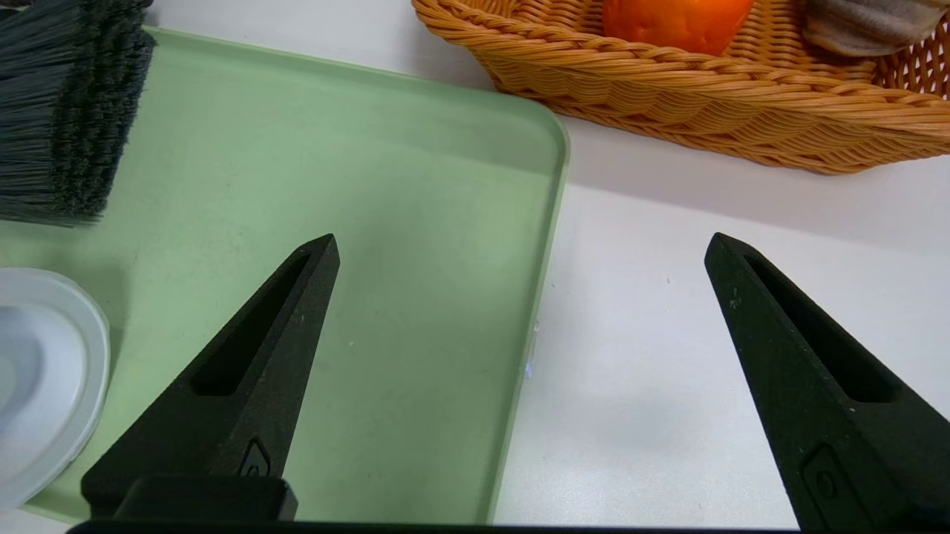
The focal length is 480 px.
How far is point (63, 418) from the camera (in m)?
0.219
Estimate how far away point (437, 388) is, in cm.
24.0
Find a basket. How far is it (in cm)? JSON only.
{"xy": [780, 104], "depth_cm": 19.9}
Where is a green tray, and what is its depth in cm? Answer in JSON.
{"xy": [292, 147], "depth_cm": 28.6}
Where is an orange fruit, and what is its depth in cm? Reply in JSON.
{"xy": [691, 24], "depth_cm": 23.2}
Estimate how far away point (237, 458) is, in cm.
6.8
